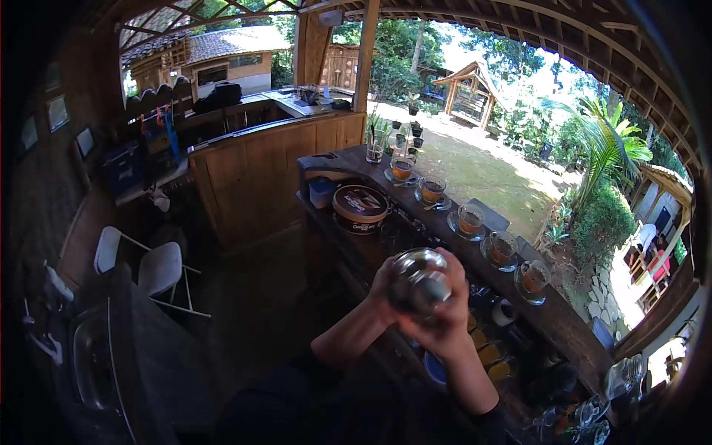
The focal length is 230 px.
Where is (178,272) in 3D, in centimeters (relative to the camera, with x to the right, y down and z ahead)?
(-107.6, 26.2, 102.2)

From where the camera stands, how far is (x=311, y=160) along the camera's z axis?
0.884 m

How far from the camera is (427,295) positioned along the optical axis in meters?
0.201

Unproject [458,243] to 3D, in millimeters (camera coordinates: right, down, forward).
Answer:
(302, 46, 650)

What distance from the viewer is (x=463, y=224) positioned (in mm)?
648

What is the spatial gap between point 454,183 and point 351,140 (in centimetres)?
270.8

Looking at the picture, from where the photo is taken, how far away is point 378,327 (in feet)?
1.100

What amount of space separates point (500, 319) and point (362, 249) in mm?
540

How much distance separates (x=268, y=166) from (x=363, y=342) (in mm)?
1362

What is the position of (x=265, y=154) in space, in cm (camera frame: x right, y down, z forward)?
(-60.5, -48.1, 133.4)

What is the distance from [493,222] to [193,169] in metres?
1.827

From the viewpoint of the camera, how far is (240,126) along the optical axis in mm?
2206

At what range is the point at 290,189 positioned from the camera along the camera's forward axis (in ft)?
5.416

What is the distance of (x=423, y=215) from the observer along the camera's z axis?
28.24 inches

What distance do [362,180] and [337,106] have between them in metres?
0.945

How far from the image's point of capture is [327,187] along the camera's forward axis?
0.844m

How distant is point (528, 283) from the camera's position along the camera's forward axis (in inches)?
19.57
